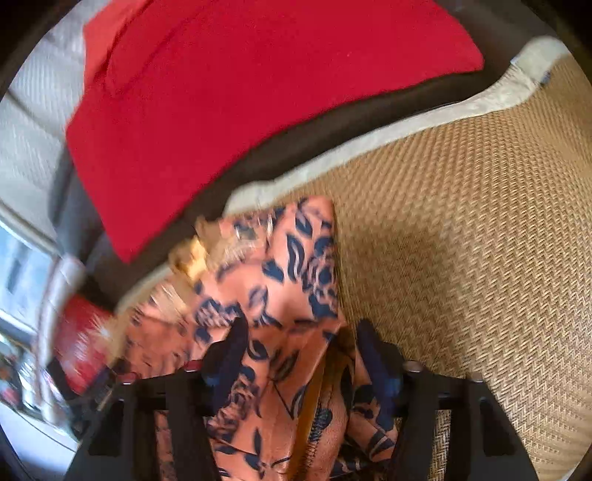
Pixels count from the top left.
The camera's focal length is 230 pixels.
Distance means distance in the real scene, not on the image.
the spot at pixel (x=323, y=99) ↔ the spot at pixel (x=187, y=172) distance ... 0.23 m
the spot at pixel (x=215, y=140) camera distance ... 0.28 m
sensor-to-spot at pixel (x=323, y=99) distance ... 0.23 m
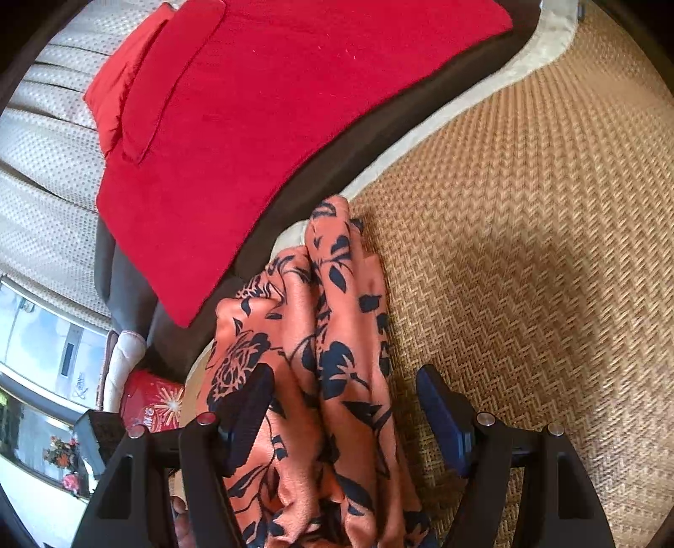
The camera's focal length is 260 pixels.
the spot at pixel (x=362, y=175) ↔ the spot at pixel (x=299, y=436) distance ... 0.28 m
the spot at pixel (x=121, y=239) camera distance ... 0.50 m
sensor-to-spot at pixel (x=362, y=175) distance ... 0.29 m
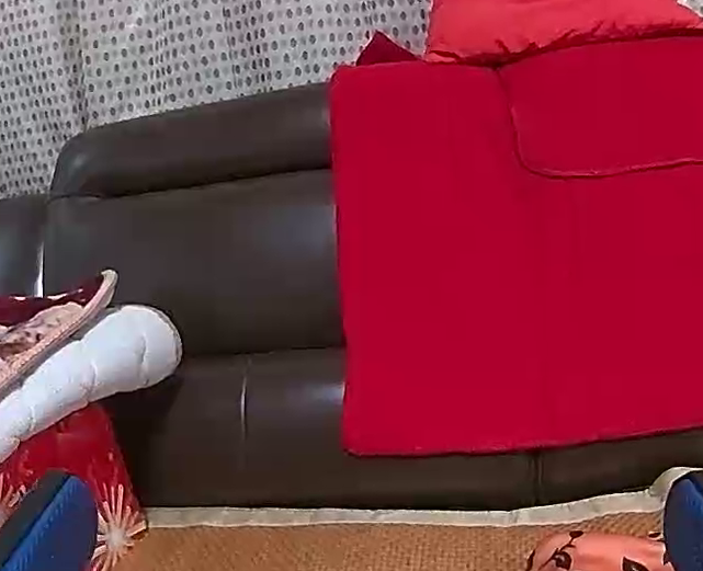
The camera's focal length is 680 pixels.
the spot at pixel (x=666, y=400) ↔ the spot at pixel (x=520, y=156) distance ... 0.36 m
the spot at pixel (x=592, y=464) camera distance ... 0.74 m
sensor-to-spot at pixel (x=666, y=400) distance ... 0.72 m
